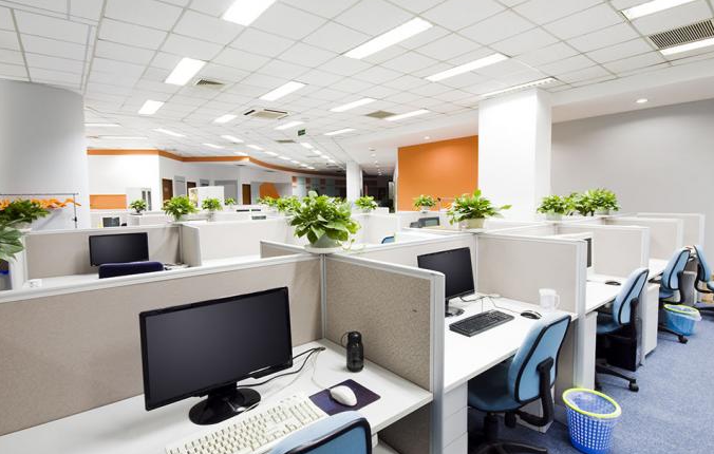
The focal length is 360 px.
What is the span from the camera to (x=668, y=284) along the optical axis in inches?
128

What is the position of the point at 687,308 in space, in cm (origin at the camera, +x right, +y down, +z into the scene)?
(295, 73, 326)

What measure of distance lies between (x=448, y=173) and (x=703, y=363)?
239 inches

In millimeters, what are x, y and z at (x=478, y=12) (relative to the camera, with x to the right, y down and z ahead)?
(993, -1751, 2983)

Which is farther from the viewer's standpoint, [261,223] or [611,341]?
[261,223]

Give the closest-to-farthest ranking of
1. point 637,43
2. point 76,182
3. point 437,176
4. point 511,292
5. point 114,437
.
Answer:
point 114,437 → point 511,292 → point 637,43 → point 76,182 → point 437,176

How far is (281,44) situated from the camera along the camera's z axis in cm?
354

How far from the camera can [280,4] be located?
9.21ft

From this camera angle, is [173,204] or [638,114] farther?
[638,114]

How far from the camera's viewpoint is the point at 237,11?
2904mm

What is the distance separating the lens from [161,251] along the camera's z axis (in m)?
3.65

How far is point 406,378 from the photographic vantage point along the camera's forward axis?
1.31m

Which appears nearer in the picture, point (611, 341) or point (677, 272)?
point (611, 341)

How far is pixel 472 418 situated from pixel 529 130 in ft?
14.4

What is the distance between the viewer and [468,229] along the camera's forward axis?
2467 millimetres

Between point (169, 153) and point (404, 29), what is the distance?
35.5 feet

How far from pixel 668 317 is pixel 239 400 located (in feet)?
12.6

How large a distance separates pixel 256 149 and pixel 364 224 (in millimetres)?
6732

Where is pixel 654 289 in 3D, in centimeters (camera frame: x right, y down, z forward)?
(232, 49, 285)

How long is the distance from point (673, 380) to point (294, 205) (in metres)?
2.87

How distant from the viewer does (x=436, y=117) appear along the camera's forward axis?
696cm

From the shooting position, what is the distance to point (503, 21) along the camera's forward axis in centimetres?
315

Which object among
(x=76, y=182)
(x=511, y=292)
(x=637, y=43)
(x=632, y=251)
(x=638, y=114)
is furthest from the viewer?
(x=638, y=114)
